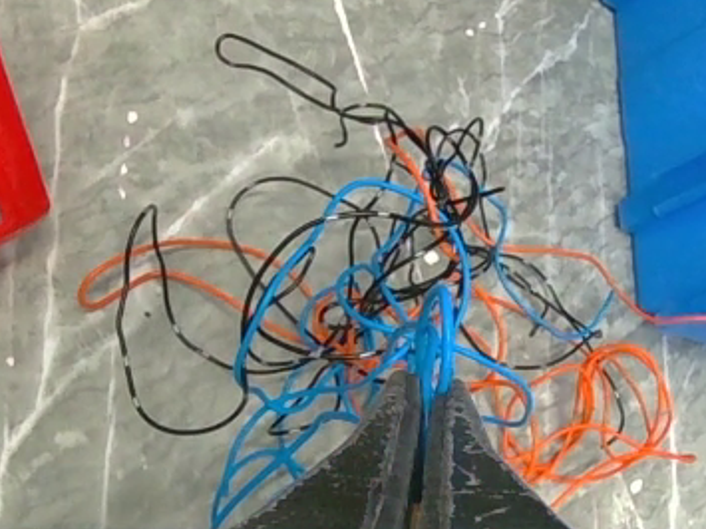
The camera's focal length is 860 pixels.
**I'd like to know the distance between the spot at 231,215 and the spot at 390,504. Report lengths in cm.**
24.2cm

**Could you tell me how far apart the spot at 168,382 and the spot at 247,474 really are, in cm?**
4.1cm

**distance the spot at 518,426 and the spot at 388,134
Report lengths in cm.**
13.5cm

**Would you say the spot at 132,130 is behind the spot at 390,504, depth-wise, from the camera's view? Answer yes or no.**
Yes

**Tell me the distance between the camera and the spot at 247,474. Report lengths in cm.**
29.6cm

